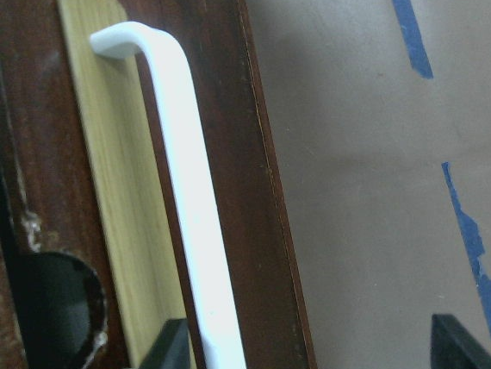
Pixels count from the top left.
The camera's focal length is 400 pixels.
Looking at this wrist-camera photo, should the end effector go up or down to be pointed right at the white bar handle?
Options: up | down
up
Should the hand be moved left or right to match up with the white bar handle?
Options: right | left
left
